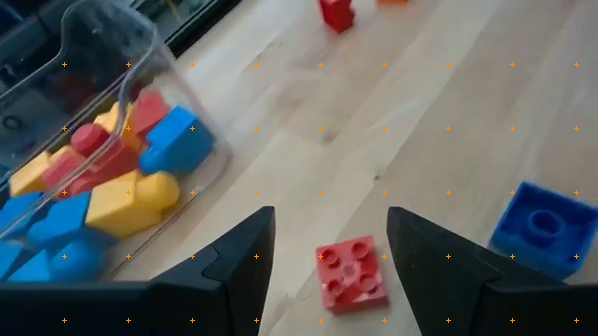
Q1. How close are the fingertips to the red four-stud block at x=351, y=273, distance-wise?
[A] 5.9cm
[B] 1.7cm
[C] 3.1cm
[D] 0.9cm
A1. A

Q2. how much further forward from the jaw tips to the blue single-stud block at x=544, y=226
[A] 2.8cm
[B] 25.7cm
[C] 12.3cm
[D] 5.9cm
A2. A

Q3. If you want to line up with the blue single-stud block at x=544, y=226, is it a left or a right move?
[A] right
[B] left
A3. A

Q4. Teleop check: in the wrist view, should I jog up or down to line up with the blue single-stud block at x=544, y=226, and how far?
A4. 1.8cm down

